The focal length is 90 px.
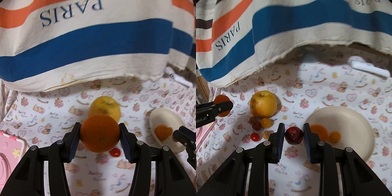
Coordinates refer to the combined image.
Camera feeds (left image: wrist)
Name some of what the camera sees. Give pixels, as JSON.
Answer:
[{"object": "pink case", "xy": [1, 156]}]

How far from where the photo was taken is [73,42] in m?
0.145

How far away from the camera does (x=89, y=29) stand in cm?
13.3

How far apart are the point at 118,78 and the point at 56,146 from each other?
221mm

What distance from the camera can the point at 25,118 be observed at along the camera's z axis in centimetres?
24.9

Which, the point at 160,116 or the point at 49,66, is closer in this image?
the point at 49,66

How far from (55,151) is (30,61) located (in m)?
0.183

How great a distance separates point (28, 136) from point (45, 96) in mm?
137

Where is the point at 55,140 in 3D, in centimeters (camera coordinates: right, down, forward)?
(-10.9, 10.7, 20.2)

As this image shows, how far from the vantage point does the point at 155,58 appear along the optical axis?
4.69 inches

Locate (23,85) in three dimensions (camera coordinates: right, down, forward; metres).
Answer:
(-0.157, -0.027, 0.148)

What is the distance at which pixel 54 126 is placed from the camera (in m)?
0.235

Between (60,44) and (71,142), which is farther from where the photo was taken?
(60,44)

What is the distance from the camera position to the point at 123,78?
243 millimetres

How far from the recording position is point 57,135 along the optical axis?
8.36 inches

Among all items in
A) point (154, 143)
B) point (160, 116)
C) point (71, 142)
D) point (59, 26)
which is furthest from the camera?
point (160, 116)

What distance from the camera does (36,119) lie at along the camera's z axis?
0.833ft

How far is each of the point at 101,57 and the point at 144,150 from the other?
158 millimetres
